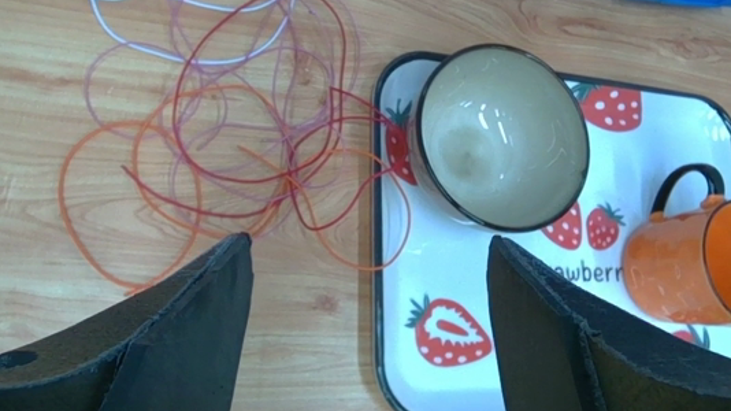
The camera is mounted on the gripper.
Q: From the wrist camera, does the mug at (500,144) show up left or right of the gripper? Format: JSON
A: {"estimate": "right"}
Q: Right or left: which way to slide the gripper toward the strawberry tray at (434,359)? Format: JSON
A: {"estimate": "right"}
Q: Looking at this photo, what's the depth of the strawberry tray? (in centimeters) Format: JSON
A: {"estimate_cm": 41.0}
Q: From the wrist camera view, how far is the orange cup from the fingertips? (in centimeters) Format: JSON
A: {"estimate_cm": 34.5}
